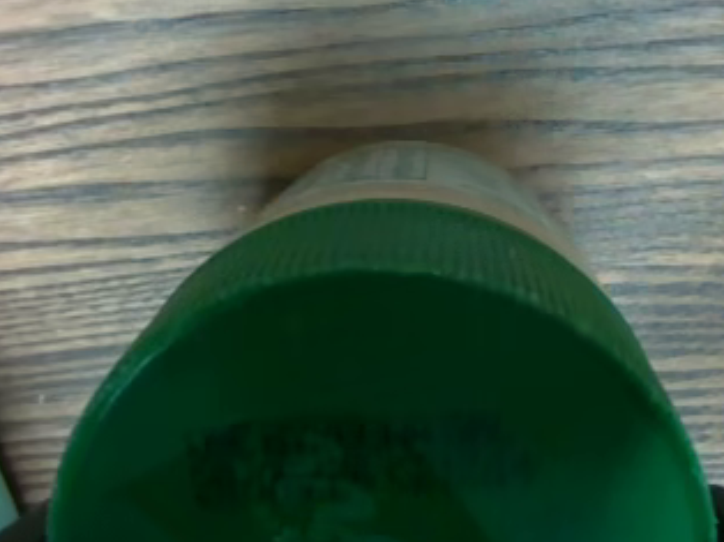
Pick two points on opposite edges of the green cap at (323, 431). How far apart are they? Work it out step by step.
Real span: about 5.4 cm
Endpoints: (77, 431), (681, 431)
Apparent span = 681 - 77 = 604 px
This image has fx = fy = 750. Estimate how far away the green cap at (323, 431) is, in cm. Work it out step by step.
Depth = focal length * real span / apparent span = 750 * 5.4 / 604 = 6.7 cm
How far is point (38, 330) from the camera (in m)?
0.156
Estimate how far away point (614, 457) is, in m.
0.067
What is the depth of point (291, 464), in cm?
6.6
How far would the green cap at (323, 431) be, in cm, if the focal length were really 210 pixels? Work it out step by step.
Depth = focal length * real span / apparent span = 210 * 5.4 / 604 = 1.9 cm
